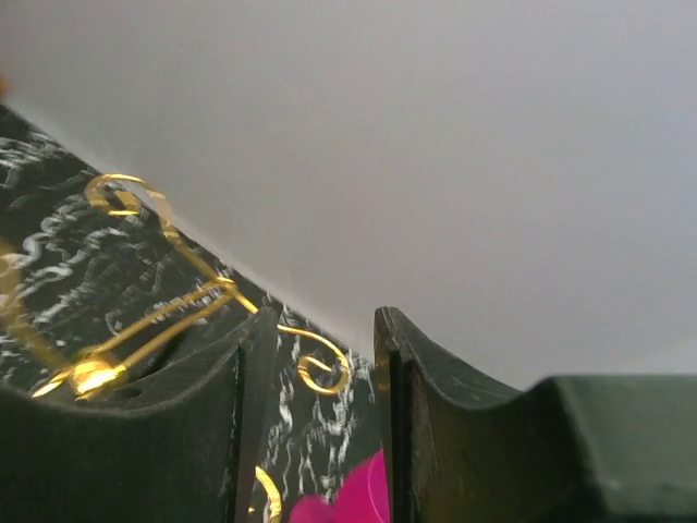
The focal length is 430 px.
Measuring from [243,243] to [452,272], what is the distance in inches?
13.41

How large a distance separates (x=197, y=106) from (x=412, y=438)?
625 millimetres

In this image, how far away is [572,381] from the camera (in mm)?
35

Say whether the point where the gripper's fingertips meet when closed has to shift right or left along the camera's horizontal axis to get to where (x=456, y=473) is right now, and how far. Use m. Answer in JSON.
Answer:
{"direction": "right", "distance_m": 0.023}

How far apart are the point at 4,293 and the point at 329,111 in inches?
17.27

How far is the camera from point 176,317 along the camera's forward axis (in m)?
0.579

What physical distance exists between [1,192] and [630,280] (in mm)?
841

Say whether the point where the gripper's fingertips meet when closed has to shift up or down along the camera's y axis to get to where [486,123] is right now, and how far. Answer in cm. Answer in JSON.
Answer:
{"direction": "up", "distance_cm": 19.1}

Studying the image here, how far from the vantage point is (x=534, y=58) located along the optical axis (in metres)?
0.472

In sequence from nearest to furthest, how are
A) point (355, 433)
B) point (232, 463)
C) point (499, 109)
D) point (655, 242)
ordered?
point (232, 463)
point (499, 109)
point (655, 242)
point (355, 433)

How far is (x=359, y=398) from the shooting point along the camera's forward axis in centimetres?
67.4

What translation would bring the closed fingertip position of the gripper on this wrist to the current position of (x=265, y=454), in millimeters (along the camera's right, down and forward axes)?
(-97, 220, 385)

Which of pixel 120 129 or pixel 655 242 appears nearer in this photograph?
pixel 655 242

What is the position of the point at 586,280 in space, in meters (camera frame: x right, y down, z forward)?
(0.334, 0.021, 0.600)

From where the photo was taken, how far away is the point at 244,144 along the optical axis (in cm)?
61.7

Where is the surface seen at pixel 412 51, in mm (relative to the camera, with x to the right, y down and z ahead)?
(74, -251, 500)

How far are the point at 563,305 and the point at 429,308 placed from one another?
0.199 m

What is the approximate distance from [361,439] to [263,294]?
268 mm

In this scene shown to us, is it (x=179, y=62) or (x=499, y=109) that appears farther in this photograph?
(x=179, y=62)

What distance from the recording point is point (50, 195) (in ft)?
1.908

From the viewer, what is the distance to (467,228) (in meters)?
0.605

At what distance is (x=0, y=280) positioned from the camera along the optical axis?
1.580 feet

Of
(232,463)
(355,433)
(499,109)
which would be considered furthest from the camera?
(355,433)

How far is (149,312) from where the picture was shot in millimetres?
561

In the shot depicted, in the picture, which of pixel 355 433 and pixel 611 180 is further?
pixel 355 433

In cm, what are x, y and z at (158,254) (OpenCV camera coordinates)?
(-27.9, -1.6, 62.4)

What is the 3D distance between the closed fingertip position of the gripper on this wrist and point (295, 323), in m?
0.557
